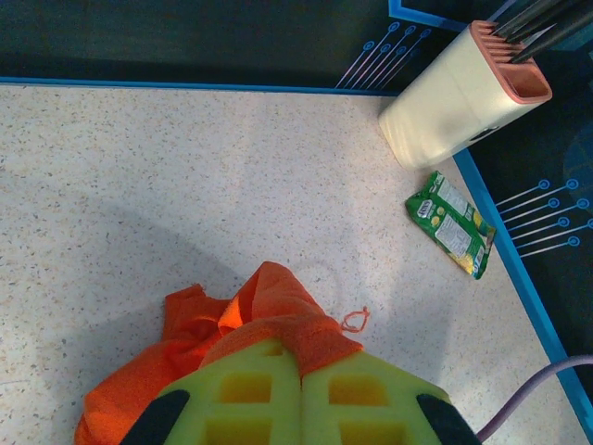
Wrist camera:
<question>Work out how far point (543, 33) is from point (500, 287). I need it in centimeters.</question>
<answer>roughly 39.3 cm</answer>
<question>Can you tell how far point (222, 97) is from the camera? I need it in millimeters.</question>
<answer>roughly 487 mm</answer>
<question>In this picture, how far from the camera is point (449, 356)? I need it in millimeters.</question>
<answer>roughly 510 mm</answer>
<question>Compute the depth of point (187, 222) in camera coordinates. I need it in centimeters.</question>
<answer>roughly 40.1 cm</answer>
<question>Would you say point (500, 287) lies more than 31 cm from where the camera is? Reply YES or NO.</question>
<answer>YES</answer>
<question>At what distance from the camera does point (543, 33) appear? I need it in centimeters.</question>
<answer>roughly 46.6 cm</answer>
